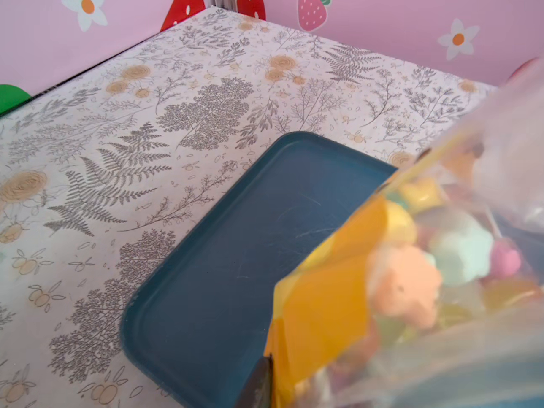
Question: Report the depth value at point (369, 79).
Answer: 16.4in.

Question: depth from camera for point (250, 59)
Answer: 17.9in.

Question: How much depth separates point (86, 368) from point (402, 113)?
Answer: 5.9in.

